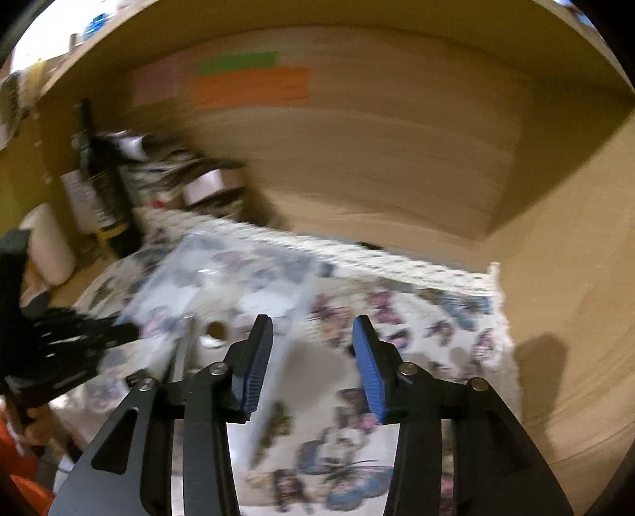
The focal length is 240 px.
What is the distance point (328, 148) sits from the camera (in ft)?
1.10

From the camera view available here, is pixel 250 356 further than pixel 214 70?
No

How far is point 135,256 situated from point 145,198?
0.10m

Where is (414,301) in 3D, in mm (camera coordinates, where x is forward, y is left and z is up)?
(301, -136, -51)

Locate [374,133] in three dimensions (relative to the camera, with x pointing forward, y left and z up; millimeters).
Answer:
(302, -89, 182)

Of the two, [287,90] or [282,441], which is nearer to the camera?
[282,441]

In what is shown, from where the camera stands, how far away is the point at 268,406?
7.93 inches

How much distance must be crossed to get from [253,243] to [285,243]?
1.97 inches

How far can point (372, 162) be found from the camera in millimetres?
332

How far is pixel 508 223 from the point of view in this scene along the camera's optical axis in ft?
0.86

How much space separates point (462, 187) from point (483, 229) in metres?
0.09

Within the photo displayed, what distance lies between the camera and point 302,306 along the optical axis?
0.29 meters

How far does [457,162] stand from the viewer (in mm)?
285

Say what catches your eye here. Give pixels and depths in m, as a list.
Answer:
- bin [238,270]: 0.329 m

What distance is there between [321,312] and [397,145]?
251 mm

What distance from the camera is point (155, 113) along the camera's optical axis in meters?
0.34

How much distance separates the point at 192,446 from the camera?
0.04m

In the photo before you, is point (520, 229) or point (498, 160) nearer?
point (520, 229)
